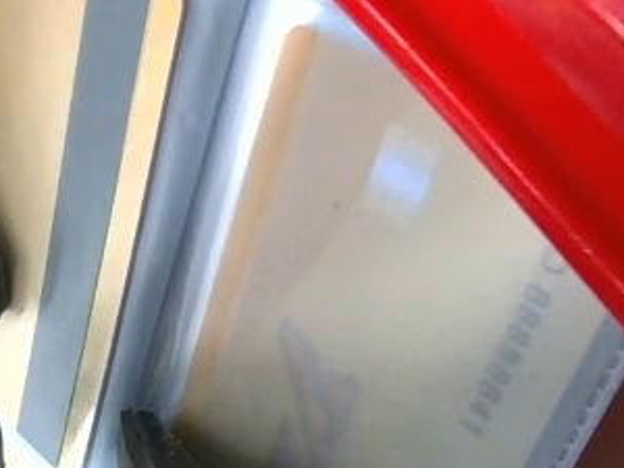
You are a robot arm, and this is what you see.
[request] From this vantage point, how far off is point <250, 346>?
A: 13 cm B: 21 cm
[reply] A
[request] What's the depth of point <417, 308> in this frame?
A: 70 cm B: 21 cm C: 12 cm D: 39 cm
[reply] C
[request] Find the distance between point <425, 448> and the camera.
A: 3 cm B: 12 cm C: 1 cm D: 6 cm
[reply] B
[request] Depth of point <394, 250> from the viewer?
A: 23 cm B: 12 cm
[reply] B
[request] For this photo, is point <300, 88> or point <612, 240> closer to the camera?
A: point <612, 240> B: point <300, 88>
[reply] A
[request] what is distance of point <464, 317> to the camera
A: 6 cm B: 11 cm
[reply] B
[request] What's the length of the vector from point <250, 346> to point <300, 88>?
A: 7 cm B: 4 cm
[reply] B
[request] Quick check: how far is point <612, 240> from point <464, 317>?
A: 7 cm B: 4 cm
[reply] B
